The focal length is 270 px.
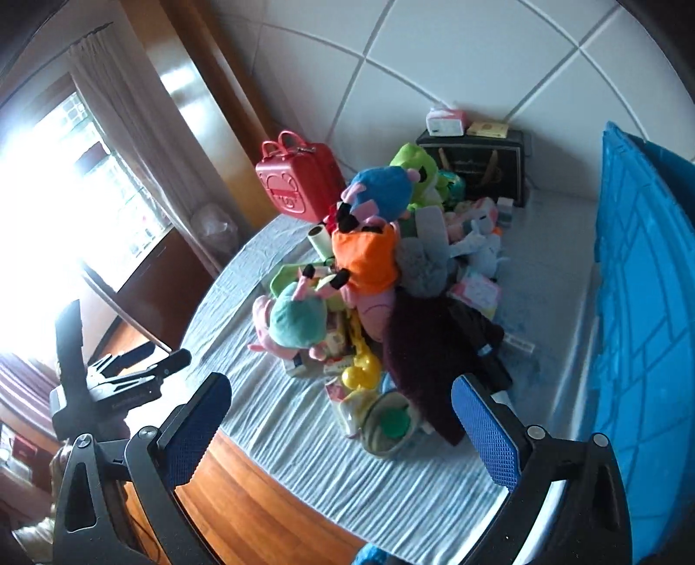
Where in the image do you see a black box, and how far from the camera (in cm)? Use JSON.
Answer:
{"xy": [478, 170], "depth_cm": 54.9}

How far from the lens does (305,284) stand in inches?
15.48

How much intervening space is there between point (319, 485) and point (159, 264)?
1.776 metres

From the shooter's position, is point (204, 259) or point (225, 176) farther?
point (204, 259)

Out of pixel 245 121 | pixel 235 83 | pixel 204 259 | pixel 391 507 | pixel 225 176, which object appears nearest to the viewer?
pixel 391 507

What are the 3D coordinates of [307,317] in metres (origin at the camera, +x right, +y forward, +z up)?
(-0.053, 0.386, -0.033)

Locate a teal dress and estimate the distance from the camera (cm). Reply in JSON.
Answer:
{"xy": [296, 322], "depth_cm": 38.4}

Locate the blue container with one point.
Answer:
(643, 278)

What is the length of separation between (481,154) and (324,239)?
1.428 feet

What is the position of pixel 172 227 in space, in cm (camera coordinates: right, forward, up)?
(-119.4, 155.1, 47.0)

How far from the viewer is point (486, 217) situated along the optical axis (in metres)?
0.450

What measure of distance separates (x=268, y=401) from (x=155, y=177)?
144.9cm

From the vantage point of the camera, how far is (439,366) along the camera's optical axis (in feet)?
1.087

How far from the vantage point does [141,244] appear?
1.547 metres

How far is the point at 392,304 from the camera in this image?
39.8 centimetres

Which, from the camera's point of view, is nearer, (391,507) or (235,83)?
(391,507)

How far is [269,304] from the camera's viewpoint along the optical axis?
458 mm

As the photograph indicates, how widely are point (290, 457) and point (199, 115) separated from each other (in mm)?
1227

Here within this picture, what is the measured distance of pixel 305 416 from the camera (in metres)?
0.425

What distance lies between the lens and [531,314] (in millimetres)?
383

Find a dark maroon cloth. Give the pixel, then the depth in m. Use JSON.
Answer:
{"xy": [426, 348], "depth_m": 0.344}
